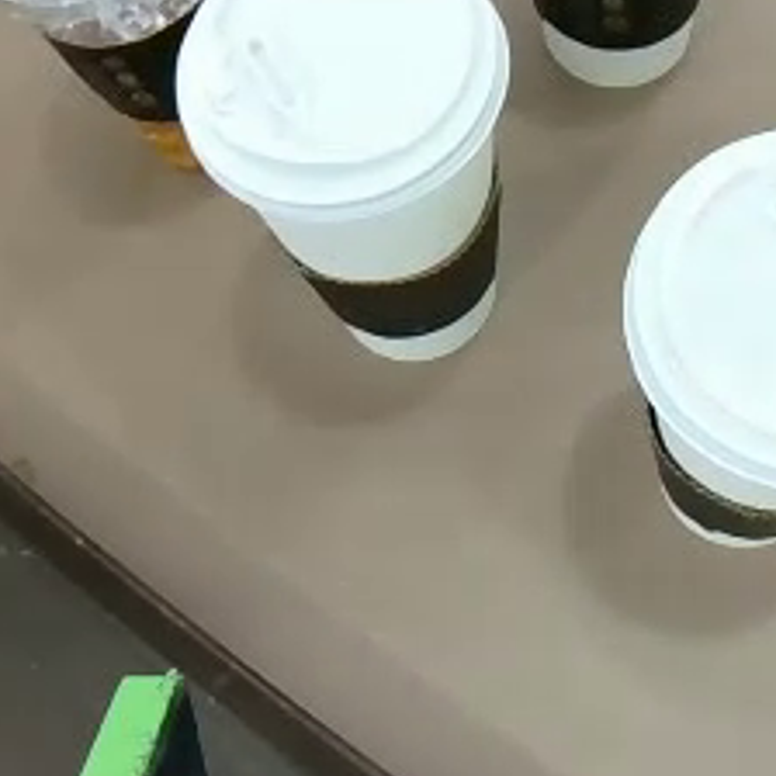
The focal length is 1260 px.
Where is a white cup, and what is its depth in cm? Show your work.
Position in the image: (344, 64)
Edge pixels: (188, 131), (492, 151)
Apparent span = sqrt((492 - 188)^2 + (151 - 131)^2) = 305 px
Actual span ≈ 8.1 cm
Depth = focal length * actual span / apparent span = 1260 * 8.1 / 305 = 33.5 cm
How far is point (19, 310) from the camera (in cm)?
50.9
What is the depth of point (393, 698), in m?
0.423
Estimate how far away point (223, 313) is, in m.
0.492
